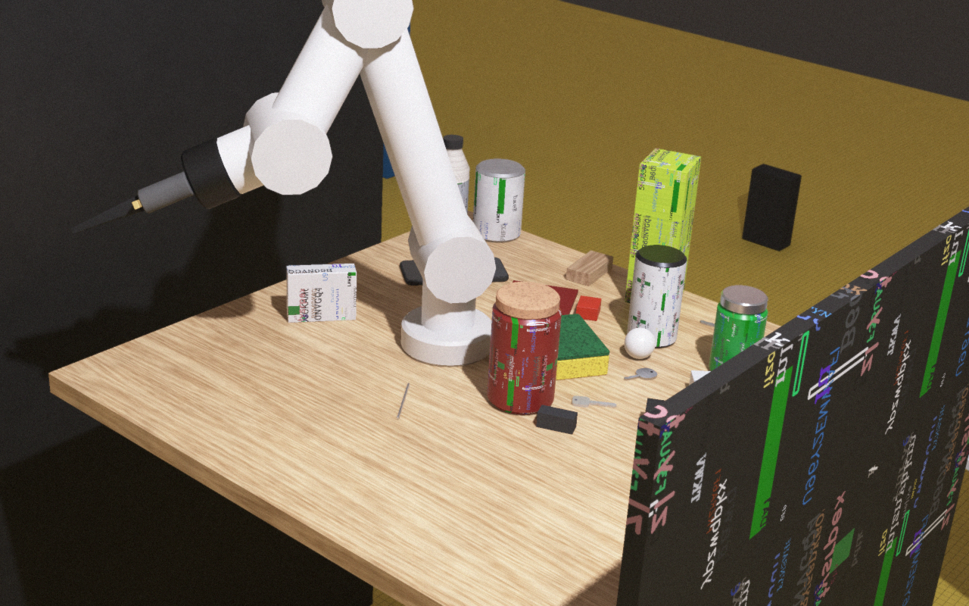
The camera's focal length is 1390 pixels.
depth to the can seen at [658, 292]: 1.77 meters.
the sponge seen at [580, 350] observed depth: 1.72 meters.
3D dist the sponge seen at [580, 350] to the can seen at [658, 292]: 0.14 meters.
